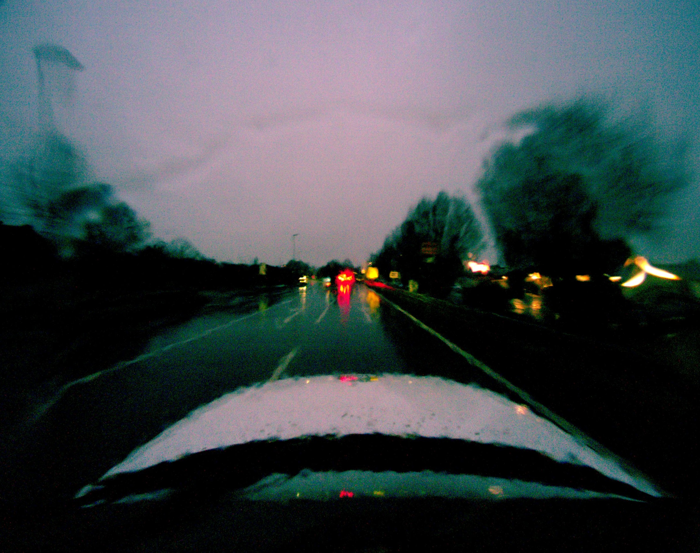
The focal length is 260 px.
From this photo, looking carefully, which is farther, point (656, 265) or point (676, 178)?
point (656, 265)

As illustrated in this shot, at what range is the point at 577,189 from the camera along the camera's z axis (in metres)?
7.03

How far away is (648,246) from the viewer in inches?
268

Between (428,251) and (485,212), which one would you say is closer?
(485,212)

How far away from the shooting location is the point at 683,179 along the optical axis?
6.69 meters

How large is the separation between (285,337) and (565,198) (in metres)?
9.13

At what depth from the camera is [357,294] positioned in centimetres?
5368

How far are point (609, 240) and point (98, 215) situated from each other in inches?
762

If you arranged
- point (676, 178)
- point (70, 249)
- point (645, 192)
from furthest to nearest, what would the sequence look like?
point (70, 249), point (645, 192), point (676, 178)

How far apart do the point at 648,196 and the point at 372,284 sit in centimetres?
4034

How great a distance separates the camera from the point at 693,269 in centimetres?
3050

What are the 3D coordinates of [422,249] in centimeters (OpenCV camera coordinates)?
(313, -119, 1212)

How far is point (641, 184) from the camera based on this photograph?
249 inches

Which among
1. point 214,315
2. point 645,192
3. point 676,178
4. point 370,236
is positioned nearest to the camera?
point 676,178

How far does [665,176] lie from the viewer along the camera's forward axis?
665cm

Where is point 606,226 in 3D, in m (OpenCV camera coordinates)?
(7.19, -1.37, 7.49)

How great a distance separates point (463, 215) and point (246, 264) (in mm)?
27096

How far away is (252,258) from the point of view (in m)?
35.1

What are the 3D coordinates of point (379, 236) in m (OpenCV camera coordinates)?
(4.34, -6.58, 46.08)

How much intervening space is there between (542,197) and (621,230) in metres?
2.04

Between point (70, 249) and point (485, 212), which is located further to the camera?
point (70, 249)

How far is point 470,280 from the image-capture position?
26.0 meters

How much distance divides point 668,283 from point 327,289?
43041 mm
